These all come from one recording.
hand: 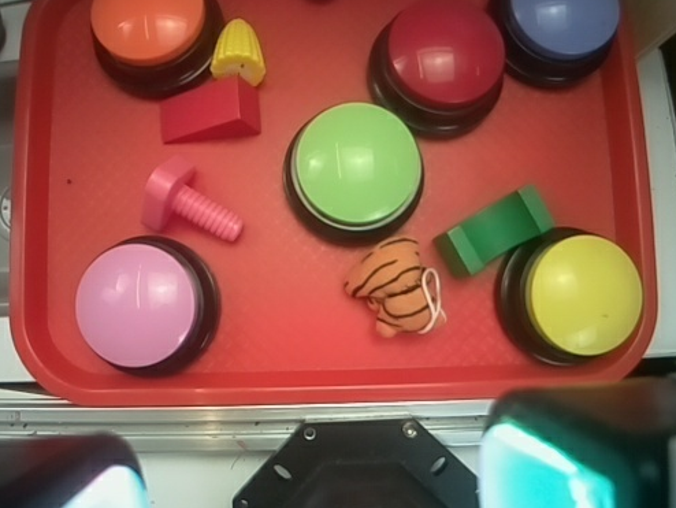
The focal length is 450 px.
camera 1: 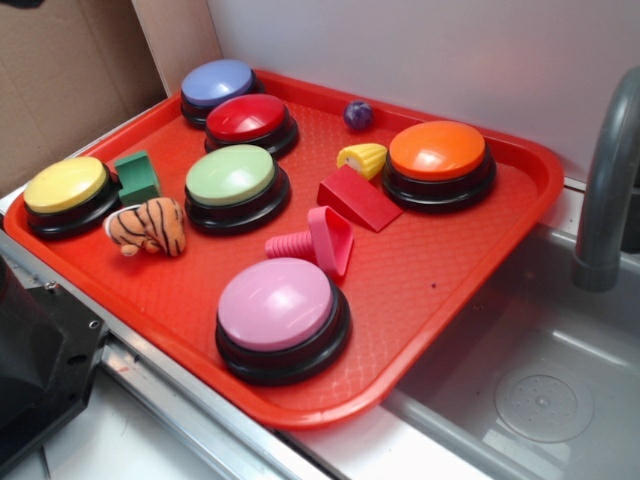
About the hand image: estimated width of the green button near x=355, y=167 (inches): 3.0
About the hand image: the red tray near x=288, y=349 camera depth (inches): 11.2
